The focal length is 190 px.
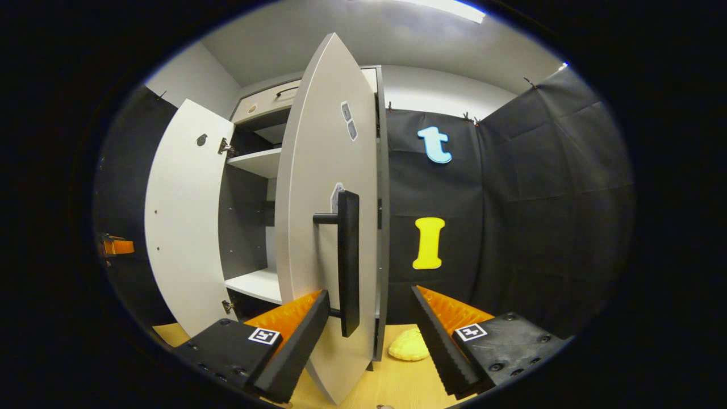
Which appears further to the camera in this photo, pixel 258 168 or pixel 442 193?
pixel 442 193

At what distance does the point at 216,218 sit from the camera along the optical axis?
0.413 metres

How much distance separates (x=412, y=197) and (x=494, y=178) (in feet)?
1.642

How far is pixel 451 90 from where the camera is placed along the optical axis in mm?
1211

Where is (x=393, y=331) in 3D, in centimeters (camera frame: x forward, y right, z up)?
(67.2, 13.6, -65.8)

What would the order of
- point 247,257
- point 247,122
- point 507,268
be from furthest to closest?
point 507,268 > point 247,257 > point 247,122

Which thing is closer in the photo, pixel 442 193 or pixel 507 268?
pixel 507 268

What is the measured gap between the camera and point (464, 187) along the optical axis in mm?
914

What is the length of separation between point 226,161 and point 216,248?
31.0 centimetres

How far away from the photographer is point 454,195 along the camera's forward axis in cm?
92.2

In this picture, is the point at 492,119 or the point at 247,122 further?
the point at 492,119

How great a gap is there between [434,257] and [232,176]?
3.393 ft

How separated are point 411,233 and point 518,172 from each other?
68.6cm

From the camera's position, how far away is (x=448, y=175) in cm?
93.0

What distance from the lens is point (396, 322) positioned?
0.921 metres

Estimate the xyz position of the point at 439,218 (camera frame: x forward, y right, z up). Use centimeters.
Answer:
(92.9, 41.0, -5.9)

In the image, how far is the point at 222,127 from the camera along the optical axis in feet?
1.278

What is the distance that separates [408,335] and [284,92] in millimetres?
1090

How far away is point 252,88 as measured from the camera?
146.2 cm

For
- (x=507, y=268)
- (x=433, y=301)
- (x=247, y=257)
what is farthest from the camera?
(x=507, y=268)

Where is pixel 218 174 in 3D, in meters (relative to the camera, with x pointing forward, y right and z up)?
(0.416, -0.444, 0.118)

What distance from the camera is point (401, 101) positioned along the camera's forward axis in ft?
3.648

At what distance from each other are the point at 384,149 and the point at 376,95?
0.659 feet
